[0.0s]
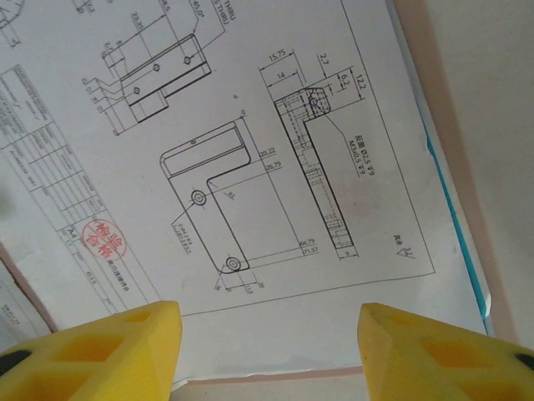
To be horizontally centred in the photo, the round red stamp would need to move right.
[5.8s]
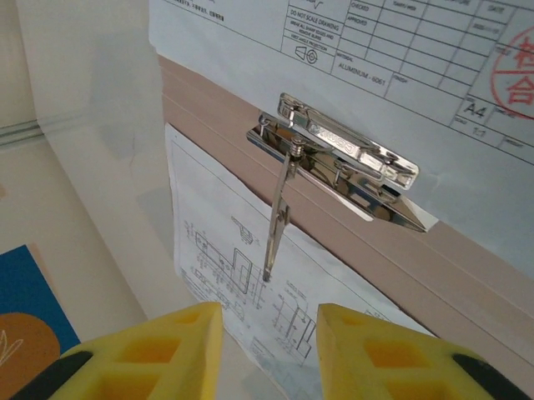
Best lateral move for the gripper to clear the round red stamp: left.
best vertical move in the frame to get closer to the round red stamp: up
